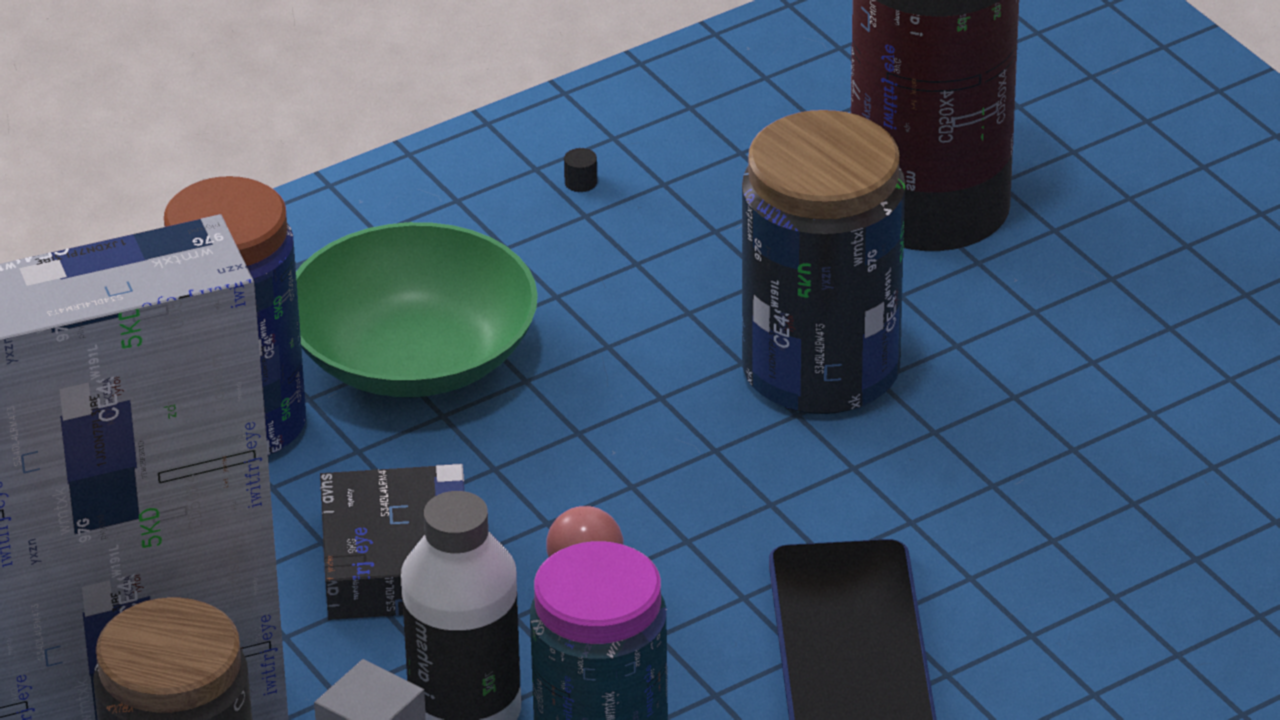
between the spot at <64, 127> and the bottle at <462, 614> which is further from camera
the spot at <64, 127>
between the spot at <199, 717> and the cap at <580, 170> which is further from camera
the cap at <580, 170>
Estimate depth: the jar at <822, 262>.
2.52 m
